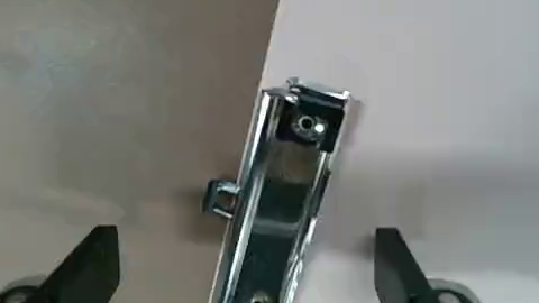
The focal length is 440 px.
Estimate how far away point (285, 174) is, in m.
0.147
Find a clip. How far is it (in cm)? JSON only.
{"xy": [272, 204], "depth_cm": 15.1}
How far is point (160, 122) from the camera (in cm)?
16.0
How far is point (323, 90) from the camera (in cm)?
14.3
